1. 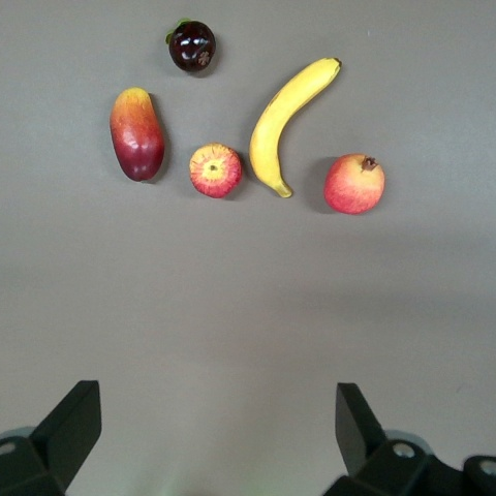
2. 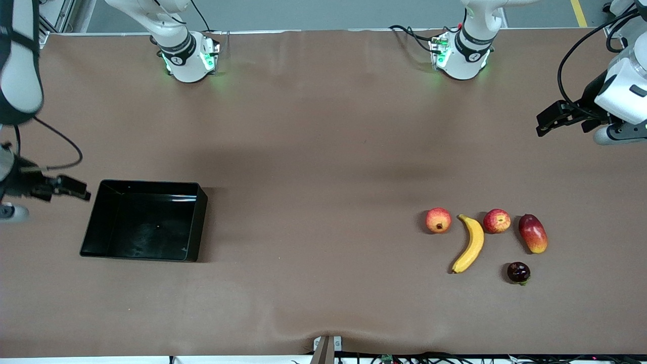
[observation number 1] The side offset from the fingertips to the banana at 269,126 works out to 44 mm right.
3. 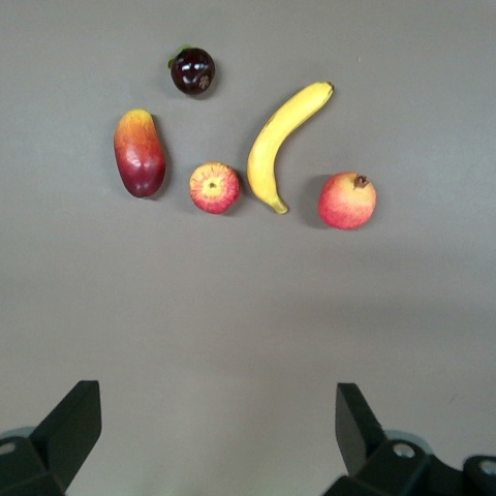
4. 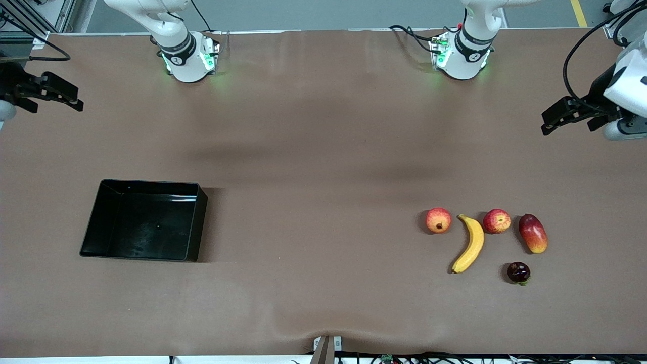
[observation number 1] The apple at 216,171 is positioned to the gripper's left.
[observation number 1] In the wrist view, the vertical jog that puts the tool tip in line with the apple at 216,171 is 135 mm up.
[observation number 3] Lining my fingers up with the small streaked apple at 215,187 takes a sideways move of 27 mm left.
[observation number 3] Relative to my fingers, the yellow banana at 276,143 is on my right.
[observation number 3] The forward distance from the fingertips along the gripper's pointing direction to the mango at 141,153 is 392 mm.
